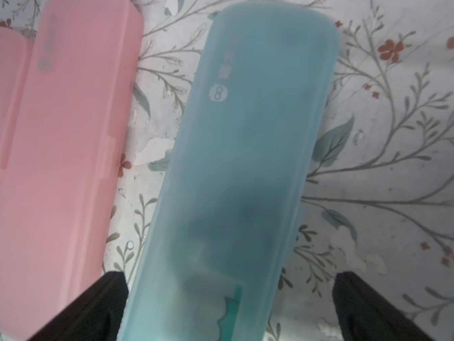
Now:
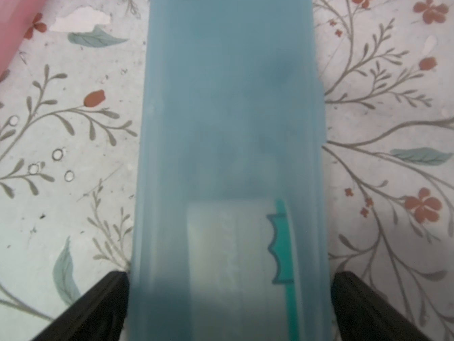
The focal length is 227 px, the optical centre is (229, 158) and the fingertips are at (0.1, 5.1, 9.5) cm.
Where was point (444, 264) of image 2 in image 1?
out of view
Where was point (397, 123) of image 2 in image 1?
out of view
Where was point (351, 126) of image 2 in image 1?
[410, 182]
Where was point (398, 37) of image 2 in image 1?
[438, 80]
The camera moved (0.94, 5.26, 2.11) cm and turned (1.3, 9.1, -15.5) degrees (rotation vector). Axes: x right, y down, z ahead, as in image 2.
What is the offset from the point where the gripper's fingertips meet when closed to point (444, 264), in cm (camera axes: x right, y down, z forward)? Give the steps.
In image 1: out of view, so can't triangulate
Depth ≈ 10.1 cm
Right of the camera ≈ 9.6 cm
Down from the camera ≈ 4.4 cm
From the fingertips = (right, down, depth) - fingertips = (9.6, 4.4, 10.1) - (0.1, 5.1, 9.5) = (9.5, -0.7, 0.6) cm
Would the fingertips close on that exact spot? no
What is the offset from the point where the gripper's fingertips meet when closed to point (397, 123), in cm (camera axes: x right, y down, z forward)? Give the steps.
In image 1: out of view, so can't triangulate
Depth ≈ 11.3 cm
Right of the camera = (x - centre x) × depth / focal length = (397 - 229) × 11.3 / 227 = 8.4 cm
Down from the camera = (y - centre y) × depth / focal length = (123 - 158) × 11.3 / 227 = -1.7 cm
From the fingertips = (right, down, depth) - fingertips = (8.4, -1.7, 11.3) - (0.1, 5.1, 9.5) = (8.3, -6.8, 1.8) cm
Would the fingertips close on that exact spot? no
